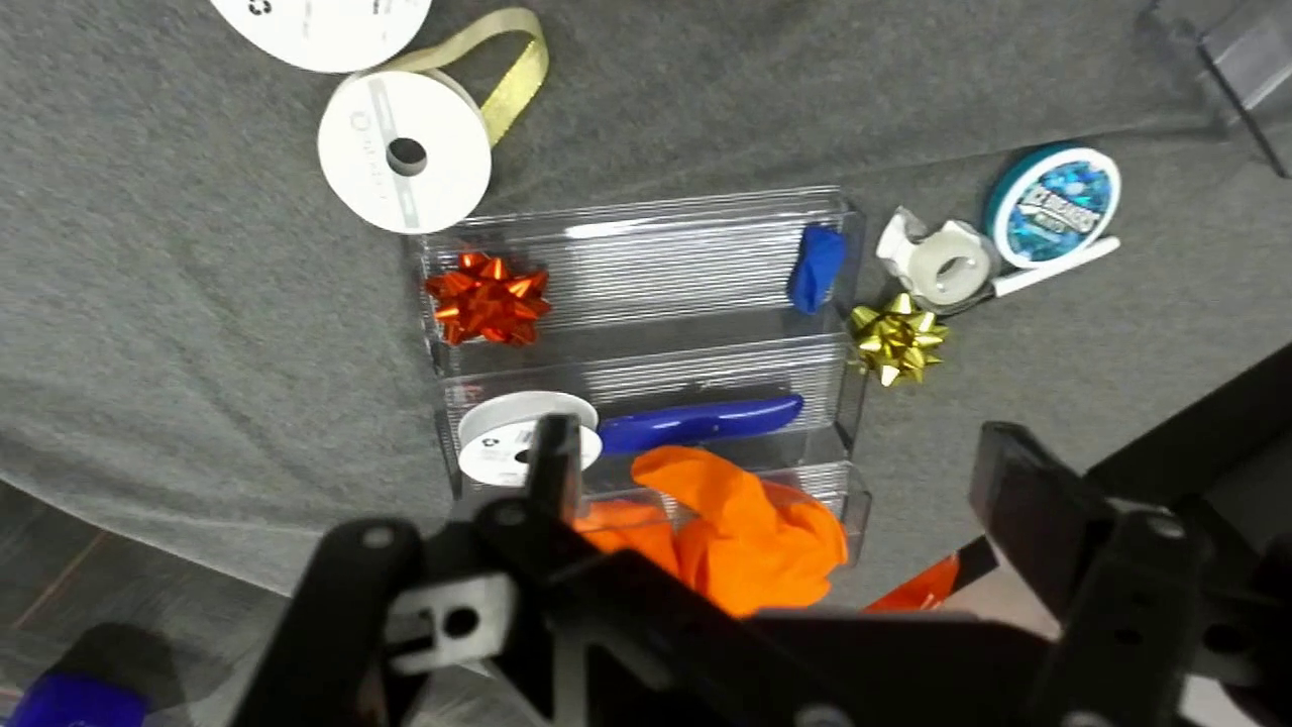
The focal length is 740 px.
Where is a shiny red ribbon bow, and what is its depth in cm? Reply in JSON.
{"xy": [489, 298], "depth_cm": 41.3}
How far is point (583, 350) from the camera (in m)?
0.469
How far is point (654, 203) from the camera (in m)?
0.422
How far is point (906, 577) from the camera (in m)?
0.670
